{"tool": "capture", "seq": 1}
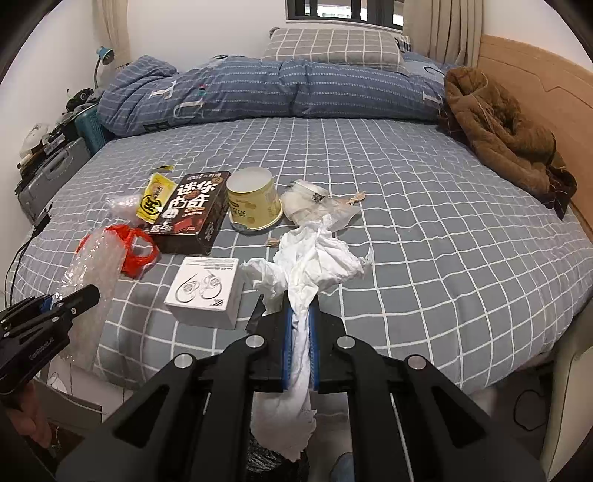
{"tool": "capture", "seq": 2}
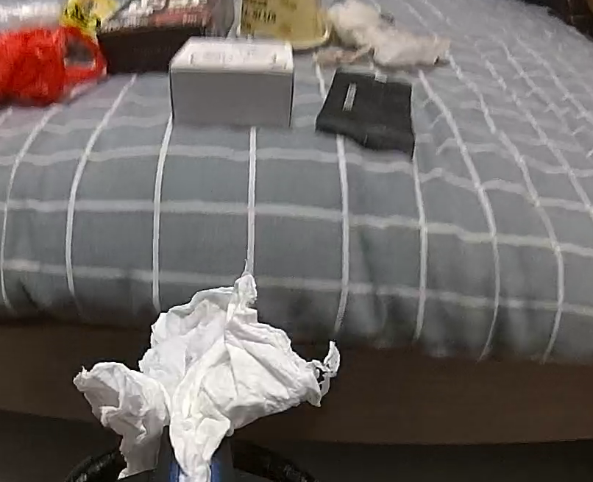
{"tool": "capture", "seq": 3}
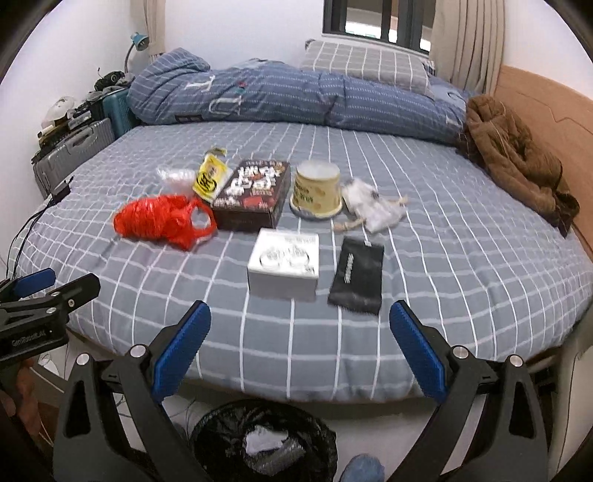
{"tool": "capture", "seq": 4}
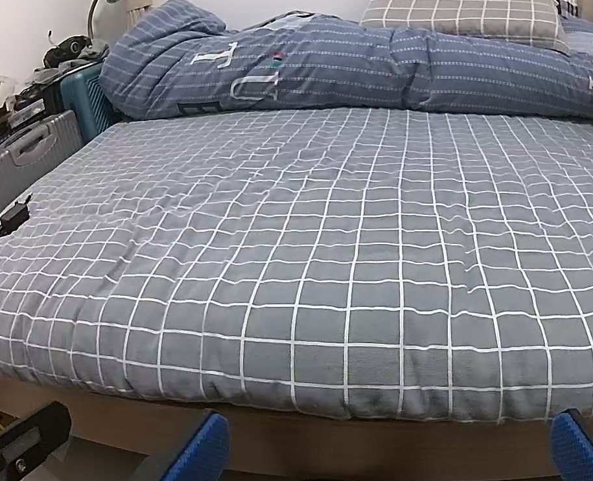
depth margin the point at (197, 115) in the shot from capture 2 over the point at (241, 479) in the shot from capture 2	17 cm.
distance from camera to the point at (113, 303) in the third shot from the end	23 cm.
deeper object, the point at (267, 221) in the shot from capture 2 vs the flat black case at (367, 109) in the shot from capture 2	The flat black case at (367, 109) in the shot from capture 2.
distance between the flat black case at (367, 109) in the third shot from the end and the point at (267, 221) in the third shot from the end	12 cm.
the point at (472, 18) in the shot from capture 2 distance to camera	60 cm.
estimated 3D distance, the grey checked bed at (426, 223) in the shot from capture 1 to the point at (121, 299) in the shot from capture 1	48 cm.
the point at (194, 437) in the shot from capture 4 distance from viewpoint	9 cm.
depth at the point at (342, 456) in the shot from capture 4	42 cm.
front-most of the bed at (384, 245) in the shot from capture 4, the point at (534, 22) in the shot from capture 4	The bed at (384, 245) in the shot from capture 4.
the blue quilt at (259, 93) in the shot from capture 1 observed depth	67 cm.
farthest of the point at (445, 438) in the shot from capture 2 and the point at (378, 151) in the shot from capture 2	The point at (445, 438) in the shot from capture 2.
